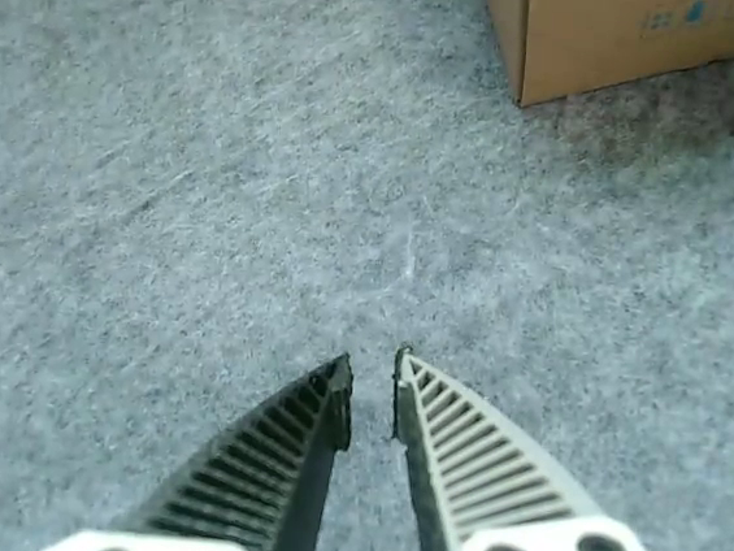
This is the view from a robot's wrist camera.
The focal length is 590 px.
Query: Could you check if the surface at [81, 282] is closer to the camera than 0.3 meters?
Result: Yep.
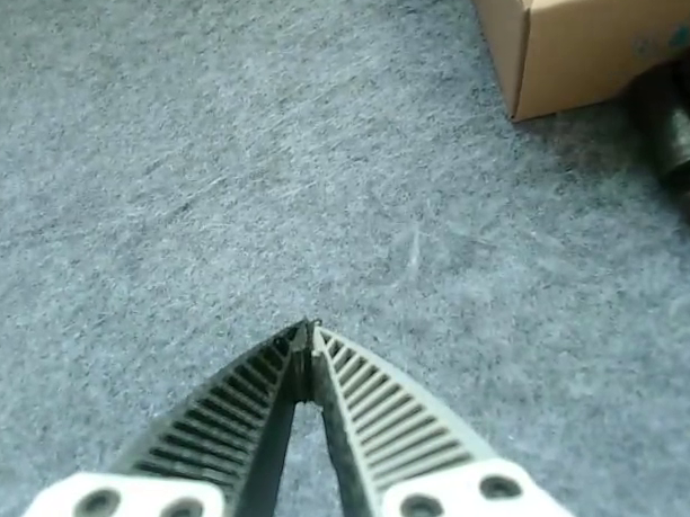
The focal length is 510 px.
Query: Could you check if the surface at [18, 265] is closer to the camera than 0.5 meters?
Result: Yep.
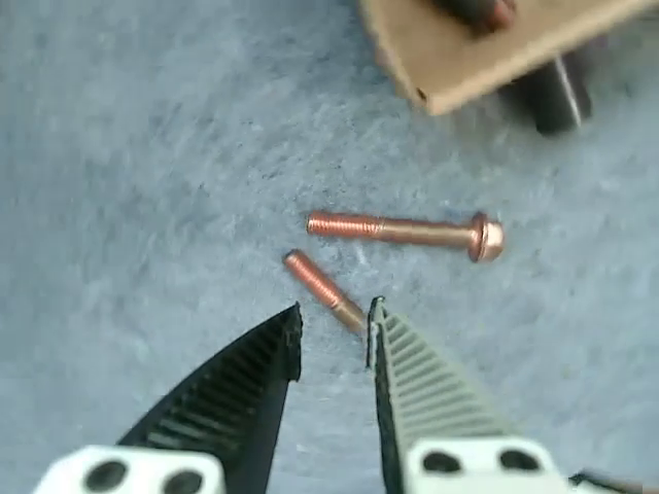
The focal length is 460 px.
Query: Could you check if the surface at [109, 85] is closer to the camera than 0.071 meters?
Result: Nope.
